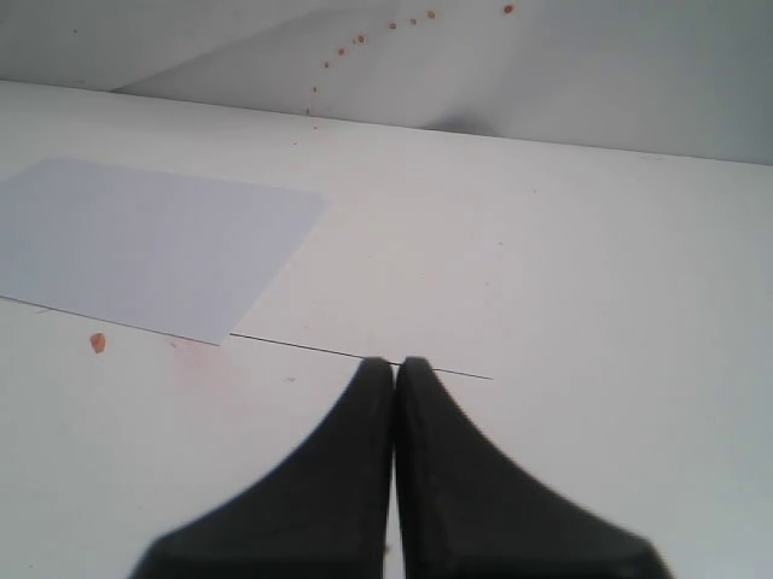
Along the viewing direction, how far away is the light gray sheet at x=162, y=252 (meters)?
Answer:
roughly 0.47 metres
